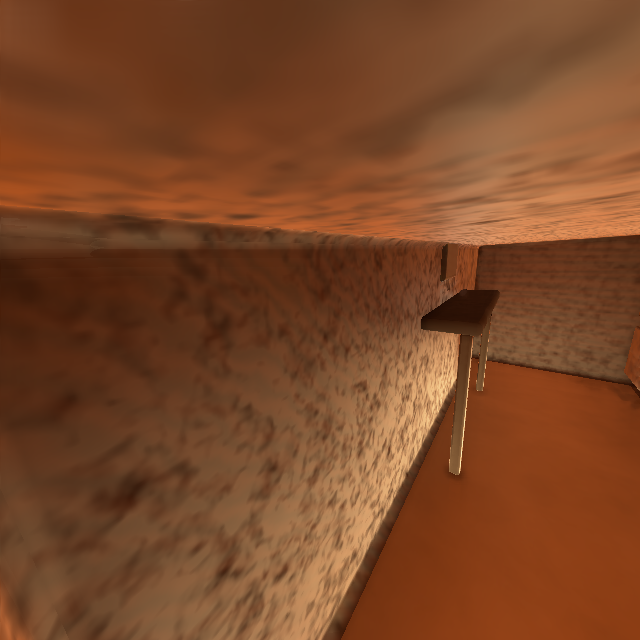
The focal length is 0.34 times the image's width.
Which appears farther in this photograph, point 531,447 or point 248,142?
point 531,447

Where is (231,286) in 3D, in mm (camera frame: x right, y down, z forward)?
(-109, -41, 302)

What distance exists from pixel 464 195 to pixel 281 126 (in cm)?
17.0

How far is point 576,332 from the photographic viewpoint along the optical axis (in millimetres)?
1719

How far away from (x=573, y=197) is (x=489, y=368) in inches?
82.85

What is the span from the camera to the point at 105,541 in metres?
0.229

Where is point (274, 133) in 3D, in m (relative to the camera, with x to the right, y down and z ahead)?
(-0.015, -0.063, 0.082)

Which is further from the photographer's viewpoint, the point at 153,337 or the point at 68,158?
the point at 153,337

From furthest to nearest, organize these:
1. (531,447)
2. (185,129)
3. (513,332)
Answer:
(513,332) > (531,447) > (185,129)

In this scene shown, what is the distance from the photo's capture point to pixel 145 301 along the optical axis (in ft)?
0.765

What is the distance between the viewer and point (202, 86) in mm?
59

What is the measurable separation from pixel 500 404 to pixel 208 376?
5.782ft

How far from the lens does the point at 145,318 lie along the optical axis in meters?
0.235

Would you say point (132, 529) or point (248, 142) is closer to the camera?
point (248, 142)

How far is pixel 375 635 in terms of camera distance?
0.603m

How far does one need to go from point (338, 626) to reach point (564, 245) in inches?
91.14

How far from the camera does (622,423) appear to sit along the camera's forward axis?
4.150 feet

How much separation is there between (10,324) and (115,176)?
6.08 inches

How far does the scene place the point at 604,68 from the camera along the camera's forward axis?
6.1 cm

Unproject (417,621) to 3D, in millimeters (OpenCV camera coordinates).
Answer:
(249, 769, 622)

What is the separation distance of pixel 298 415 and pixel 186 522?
7.79 inches

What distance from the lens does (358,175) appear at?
12.9cm

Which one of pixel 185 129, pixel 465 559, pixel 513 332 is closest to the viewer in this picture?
pixel 185 129
